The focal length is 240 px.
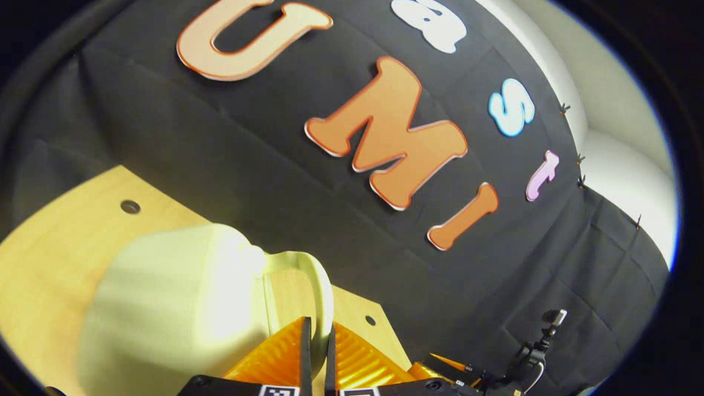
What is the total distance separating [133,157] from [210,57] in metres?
0.40

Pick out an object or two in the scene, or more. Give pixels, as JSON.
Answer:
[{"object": "suitcase lid", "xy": [179, 319]}]

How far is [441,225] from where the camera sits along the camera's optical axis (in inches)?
29.88

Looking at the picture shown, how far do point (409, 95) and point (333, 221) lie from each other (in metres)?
0.45

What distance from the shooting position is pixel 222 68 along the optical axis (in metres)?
0.41

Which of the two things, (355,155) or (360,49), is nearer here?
(360,49)

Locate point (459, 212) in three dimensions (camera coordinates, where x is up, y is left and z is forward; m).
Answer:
(-0.048, -0.364, 0.747)

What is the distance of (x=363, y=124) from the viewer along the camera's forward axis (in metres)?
0.56

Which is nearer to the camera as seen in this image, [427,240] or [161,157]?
[161,157]

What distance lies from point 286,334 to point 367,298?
2.779 ft

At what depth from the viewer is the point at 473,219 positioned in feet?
2.51

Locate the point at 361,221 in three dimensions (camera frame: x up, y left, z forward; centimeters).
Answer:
(-7.9, -2.9, 71.2)

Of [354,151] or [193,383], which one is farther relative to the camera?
[354,151]

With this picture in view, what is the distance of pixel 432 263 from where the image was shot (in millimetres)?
795

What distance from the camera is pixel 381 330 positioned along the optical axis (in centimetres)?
73.2

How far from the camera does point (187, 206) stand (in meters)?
0.59

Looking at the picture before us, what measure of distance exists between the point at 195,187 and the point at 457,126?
76.5cm

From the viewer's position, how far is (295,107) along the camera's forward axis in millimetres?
512
